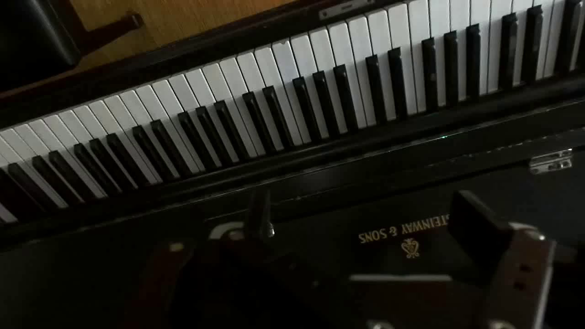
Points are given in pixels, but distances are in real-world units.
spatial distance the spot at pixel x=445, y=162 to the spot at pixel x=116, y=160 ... 47.1 cm.
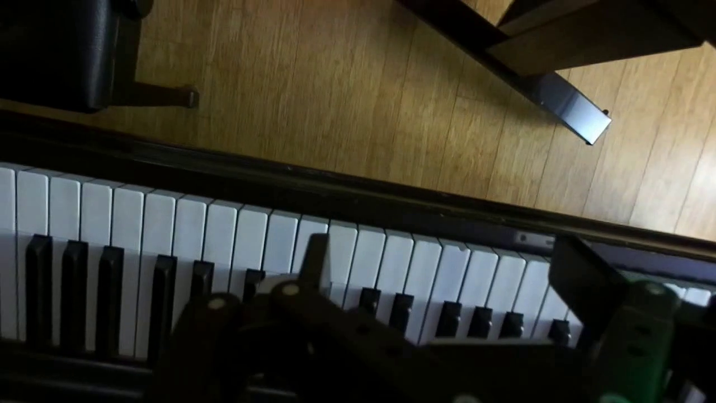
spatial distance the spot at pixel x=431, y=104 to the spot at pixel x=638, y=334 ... 99.2 cm.
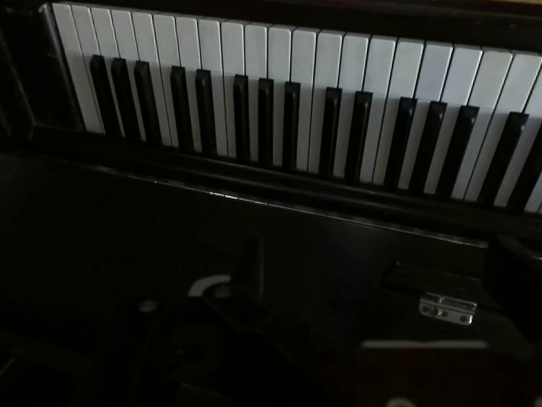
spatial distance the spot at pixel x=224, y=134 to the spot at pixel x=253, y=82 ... 7.2 cm.
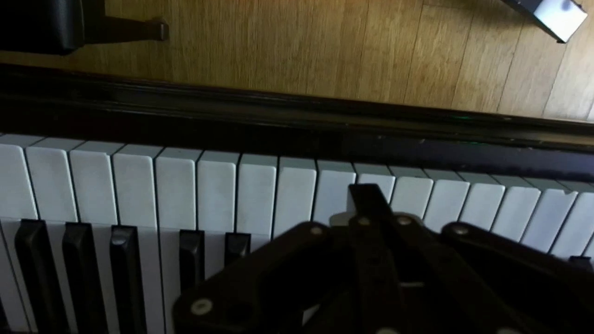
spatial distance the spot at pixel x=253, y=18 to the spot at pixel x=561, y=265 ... 86.7 cm.
